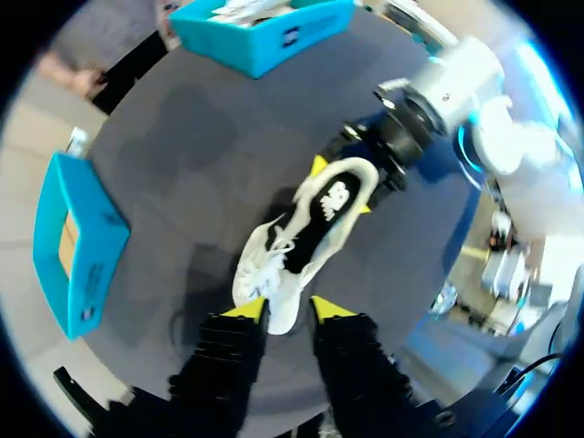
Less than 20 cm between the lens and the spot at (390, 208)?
no

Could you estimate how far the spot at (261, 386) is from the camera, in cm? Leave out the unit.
32.3

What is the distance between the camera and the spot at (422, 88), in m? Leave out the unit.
0.154

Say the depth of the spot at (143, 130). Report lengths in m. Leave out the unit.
0.302

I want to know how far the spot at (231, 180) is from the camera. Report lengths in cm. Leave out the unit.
31.9

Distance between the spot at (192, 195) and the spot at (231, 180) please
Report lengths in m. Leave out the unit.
0.079

